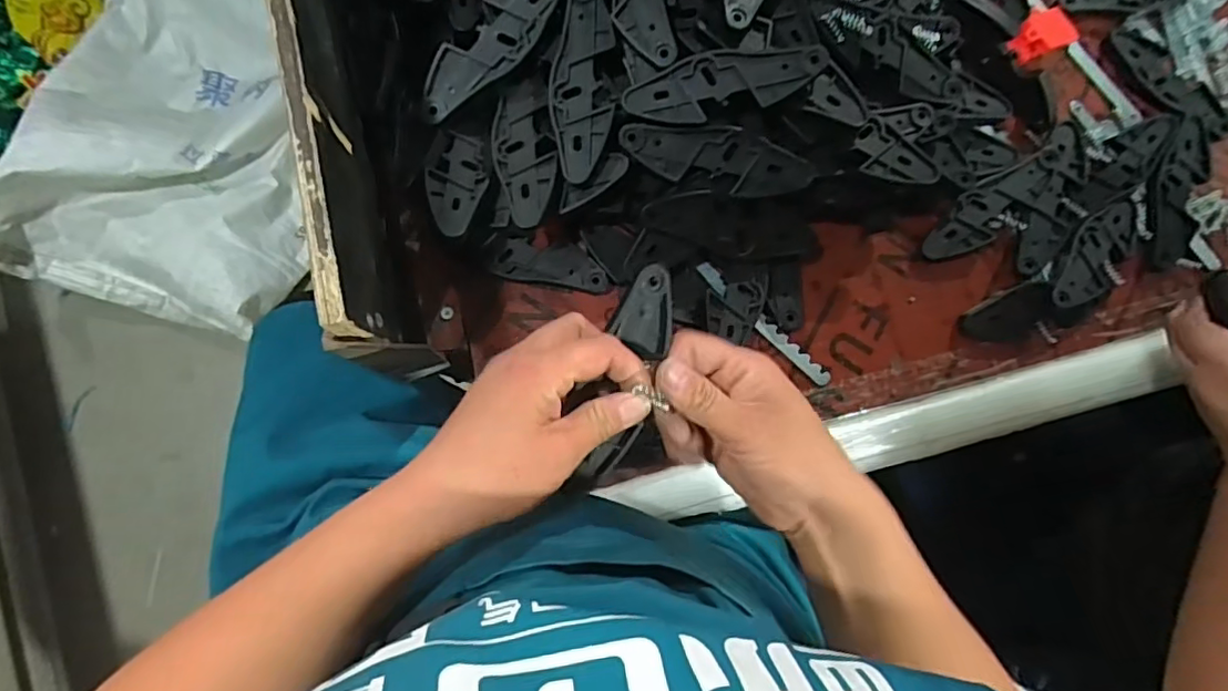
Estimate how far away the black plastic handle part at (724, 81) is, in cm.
40.2
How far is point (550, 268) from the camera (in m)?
0.444
